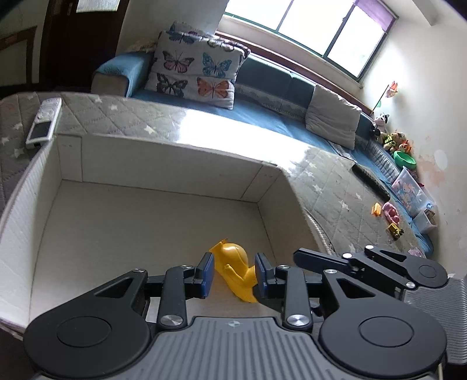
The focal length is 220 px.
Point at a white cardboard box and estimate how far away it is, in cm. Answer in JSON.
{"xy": [174, 159], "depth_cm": 23.1}
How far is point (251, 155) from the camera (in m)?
0.41
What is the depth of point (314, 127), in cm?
174.7
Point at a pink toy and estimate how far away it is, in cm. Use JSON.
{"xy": [390, 211], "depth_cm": 49.2}
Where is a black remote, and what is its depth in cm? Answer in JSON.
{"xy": [370, 181], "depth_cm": 57.7}
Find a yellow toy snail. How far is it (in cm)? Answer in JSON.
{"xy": [233, 270], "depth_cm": 18.7}
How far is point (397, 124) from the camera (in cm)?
181.8
